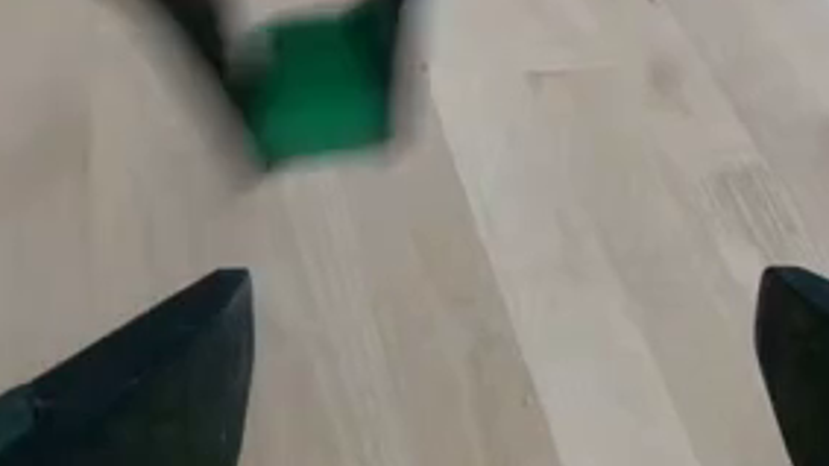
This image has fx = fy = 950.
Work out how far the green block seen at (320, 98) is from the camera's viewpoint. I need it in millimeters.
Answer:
The z-distance from the camera to the green block seen at (320, 98) is 234 millimeters.
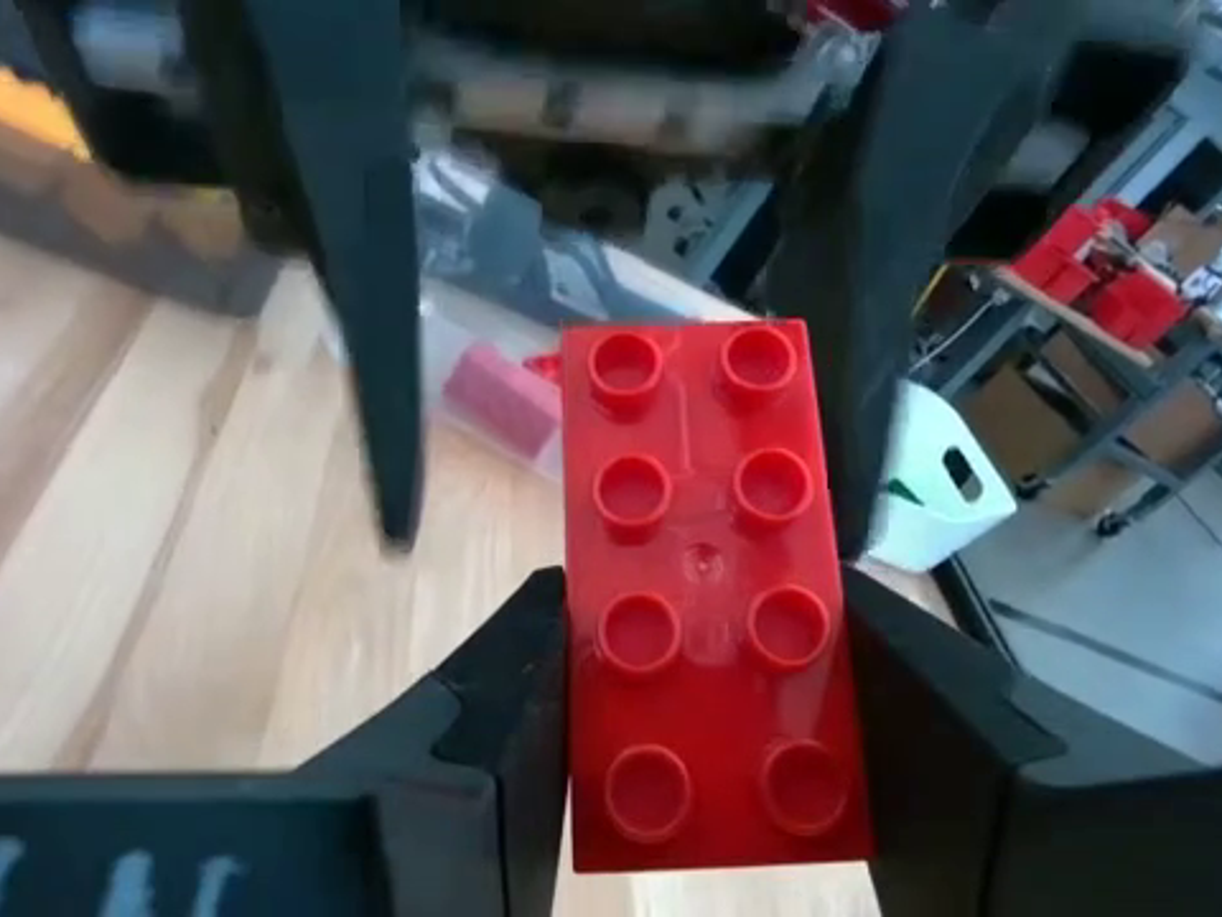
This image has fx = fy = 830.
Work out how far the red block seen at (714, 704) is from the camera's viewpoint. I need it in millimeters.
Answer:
The z-distance from the camera to the red block seen at (714, 704) is 88 millimeters.
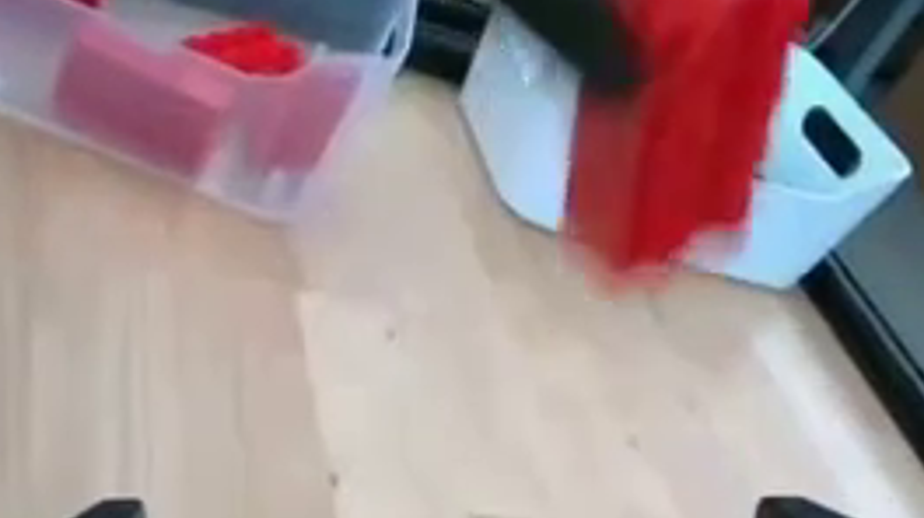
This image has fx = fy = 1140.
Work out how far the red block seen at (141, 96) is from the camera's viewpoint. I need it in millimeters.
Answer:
The z-distance from the camera to the red block seen at (141, 96) is 395 millimeters.
